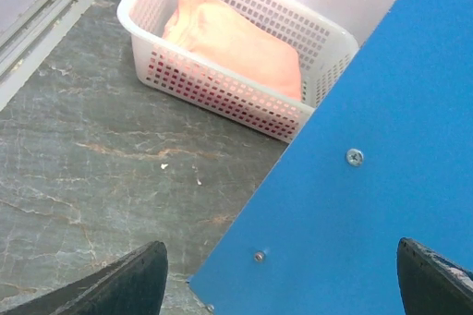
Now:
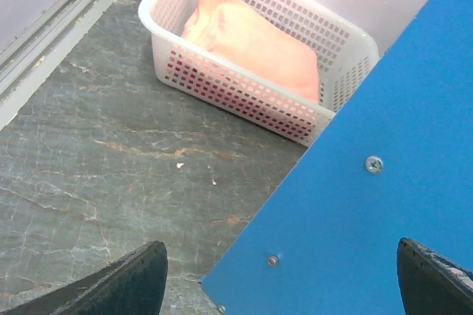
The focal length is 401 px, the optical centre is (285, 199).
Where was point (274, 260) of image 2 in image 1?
[261, 256]
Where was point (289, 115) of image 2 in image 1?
[272, 114]
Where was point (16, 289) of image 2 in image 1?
[0, 295]
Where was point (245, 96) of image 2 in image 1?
[227, 95]
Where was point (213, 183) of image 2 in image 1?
[199, 183]
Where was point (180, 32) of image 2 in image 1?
[161, 33]
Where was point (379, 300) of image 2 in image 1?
[364, 291]
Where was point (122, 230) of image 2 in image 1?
[107, 232]
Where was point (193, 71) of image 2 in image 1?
[175, 72]
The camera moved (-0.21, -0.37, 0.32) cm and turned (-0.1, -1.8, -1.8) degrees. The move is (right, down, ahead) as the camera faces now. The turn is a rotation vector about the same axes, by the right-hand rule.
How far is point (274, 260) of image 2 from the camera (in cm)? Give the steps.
In image 1: (261, 256)
Lens distortion: small
Corrected for the turn = (261, 256) rotated by (0.1, 1.8, 1.8) degrees = (272, 255)
Shift in y = 255 - 260 = -5 px, too small to triangulate
Depth by eye ≈ 32.5 cm
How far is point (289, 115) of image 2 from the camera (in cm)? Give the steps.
In image 1: (272, 114)
Lens distortion: small
Corrected for the turn = (272, 114) rotated by (0.1, 1.8, 1.8) degrees = (287, 113)
Shift in x = 287 - 289 = -2 px, too small to triangulate
Depth by eye ≈ 56.3 cm
